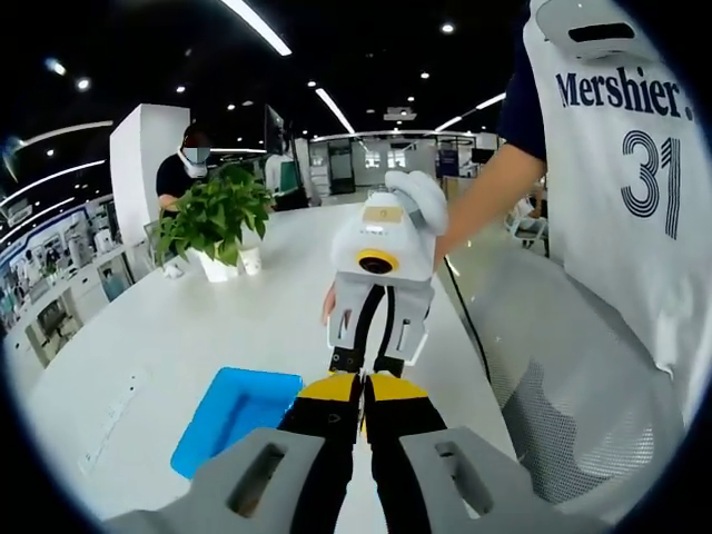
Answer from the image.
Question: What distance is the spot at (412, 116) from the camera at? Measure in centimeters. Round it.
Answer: 454 cm.

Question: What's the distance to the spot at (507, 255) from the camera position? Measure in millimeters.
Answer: 329 mm.

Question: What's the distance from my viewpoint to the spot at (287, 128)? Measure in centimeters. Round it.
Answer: 168 cm.

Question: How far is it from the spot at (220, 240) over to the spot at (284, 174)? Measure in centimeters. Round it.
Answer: 126 cm.

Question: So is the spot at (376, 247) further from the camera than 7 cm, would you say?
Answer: Yes.

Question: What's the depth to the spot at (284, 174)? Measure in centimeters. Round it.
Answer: 161 cm.

